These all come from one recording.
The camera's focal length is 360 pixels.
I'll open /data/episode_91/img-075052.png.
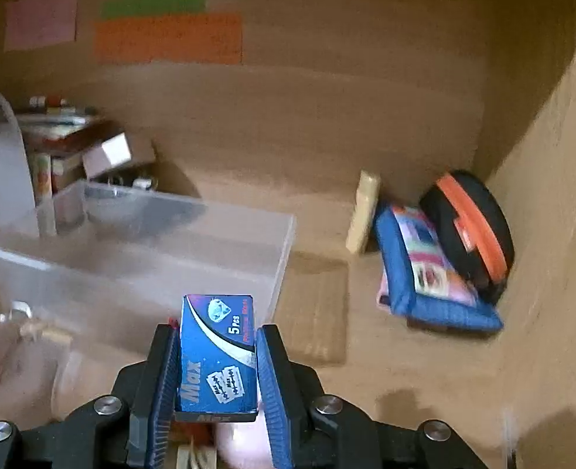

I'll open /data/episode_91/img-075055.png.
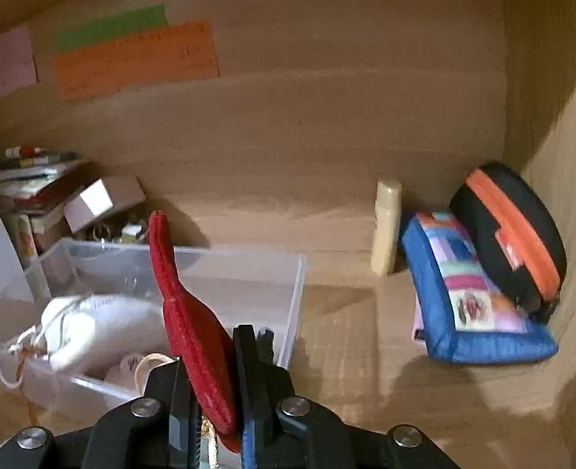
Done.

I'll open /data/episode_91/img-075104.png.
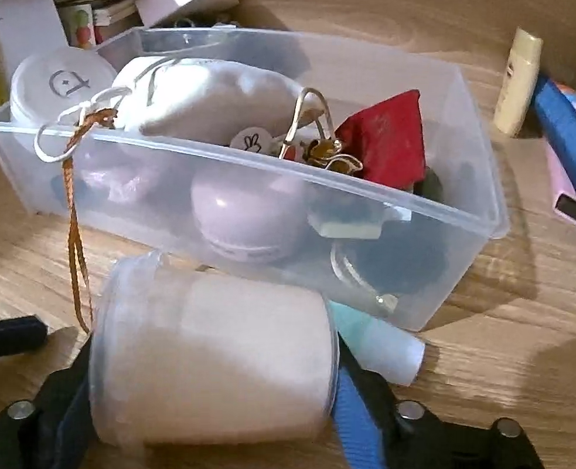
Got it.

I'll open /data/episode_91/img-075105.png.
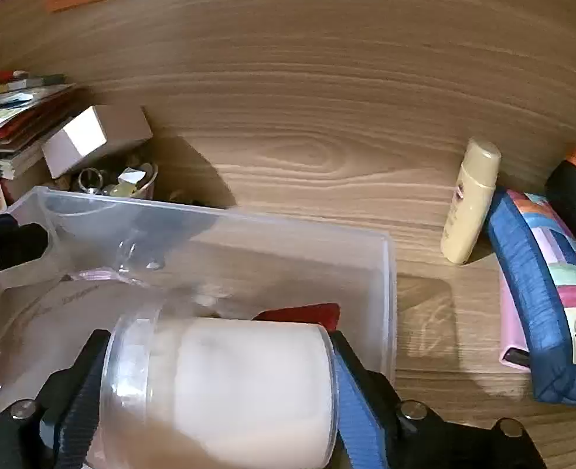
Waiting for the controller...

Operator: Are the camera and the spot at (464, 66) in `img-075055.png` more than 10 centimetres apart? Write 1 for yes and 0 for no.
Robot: 1
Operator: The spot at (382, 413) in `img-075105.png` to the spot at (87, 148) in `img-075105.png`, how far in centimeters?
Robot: 26.8
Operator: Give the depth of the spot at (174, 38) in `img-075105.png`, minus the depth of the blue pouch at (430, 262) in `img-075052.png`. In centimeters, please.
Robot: -7.8
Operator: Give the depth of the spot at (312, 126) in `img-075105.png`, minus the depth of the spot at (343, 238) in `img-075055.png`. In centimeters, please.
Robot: -13.5
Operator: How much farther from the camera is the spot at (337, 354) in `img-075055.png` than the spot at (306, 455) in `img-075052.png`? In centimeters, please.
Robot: 23.7
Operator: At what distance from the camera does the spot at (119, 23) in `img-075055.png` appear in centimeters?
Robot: 32.1
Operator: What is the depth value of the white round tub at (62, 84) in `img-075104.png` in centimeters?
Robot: 15.6
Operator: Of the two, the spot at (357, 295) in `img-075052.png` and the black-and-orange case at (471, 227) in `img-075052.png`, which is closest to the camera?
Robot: black-and-orange case at (471, 227) in `img-075052.png`
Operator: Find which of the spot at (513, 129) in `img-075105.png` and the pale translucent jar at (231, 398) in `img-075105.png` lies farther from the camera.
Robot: spot at (513, 129) in `img-075105.png`
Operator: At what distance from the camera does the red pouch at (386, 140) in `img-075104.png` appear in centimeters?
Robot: 17.6
